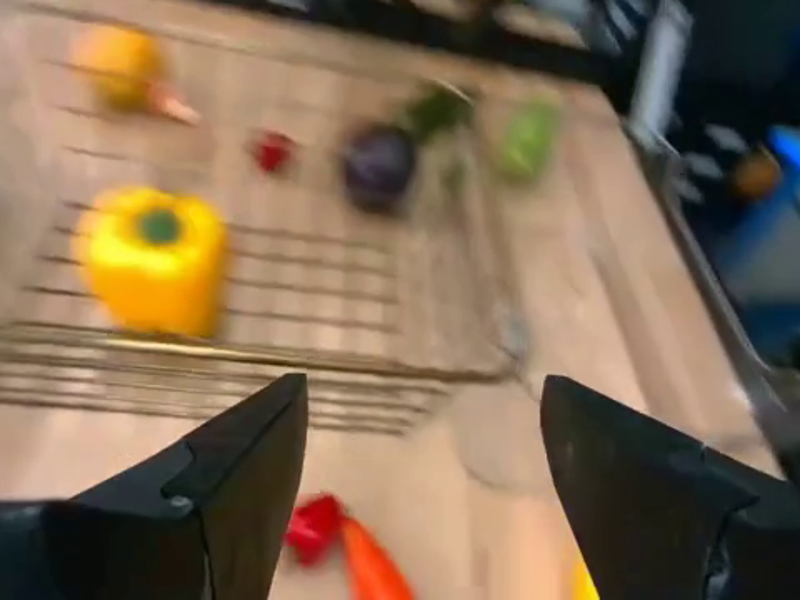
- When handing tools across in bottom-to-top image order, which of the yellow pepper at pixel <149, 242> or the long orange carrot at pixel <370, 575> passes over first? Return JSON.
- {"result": "the long orange carrot"}
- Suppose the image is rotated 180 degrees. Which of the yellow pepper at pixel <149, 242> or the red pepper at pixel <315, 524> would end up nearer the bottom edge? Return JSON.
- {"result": "the yellow pepper"}
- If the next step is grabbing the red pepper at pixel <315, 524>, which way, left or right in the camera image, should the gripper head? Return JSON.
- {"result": "left"}
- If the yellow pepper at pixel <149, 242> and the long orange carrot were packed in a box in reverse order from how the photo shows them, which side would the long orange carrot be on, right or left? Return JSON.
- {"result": "left"}
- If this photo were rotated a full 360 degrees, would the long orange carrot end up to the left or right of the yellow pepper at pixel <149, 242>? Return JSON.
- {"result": "right"}
